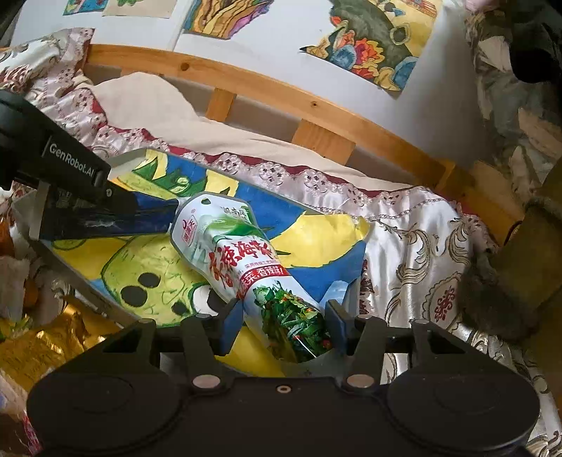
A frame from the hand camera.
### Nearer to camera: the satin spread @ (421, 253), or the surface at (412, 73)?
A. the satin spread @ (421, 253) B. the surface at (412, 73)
A

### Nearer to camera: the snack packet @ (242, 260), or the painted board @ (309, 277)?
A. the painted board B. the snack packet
B

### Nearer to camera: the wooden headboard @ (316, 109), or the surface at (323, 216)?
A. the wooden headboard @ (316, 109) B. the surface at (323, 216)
B

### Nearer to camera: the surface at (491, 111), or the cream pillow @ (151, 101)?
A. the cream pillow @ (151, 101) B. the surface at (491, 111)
B

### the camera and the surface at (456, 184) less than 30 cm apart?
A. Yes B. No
B

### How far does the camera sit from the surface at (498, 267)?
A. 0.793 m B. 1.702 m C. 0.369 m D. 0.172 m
D

